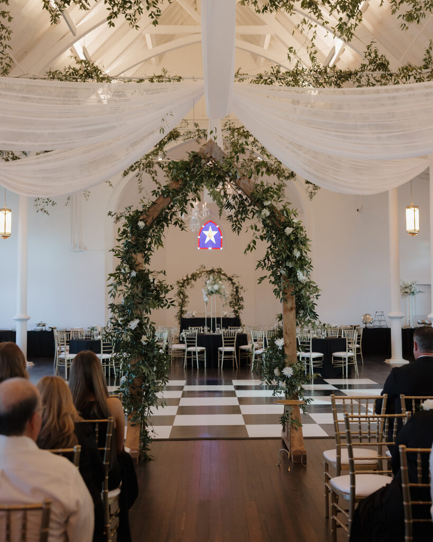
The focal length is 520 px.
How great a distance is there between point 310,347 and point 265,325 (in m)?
5.14

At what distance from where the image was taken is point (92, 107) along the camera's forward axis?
3.71 m

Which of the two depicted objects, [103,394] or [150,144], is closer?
[103,394]

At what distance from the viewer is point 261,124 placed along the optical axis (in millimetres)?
3971

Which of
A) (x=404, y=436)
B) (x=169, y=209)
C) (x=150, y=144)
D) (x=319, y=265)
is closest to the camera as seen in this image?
(x=404, y=436)

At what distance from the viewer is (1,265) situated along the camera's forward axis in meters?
15.1

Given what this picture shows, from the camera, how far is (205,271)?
638 inches

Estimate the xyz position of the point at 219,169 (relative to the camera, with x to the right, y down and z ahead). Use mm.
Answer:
(32, -1034, 5262)

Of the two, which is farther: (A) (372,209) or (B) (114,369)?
(A) (372,209)

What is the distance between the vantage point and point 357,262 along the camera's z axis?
50.5 ft

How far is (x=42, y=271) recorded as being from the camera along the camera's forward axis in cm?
1522

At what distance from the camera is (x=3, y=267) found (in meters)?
15.1

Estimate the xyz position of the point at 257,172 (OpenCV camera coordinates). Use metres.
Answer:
(0.42, -1.01, 5.28)

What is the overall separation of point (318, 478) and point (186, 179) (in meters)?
3.09

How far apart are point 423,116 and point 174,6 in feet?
38.1

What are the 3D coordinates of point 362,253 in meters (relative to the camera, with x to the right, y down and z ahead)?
(4.39, -0.53, 15.43)

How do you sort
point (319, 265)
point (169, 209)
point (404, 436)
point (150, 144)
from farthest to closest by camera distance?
point (319, 265)
point (169, 209)
point (150, 144)
point (404, 436)

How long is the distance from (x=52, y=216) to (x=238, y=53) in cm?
767

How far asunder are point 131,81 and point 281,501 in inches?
202

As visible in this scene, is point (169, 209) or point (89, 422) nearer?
point (89, 422)

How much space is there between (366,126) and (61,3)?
3382mm

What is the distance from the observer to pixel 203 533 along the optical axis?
11.4ft

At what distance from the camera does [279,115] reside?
382cm
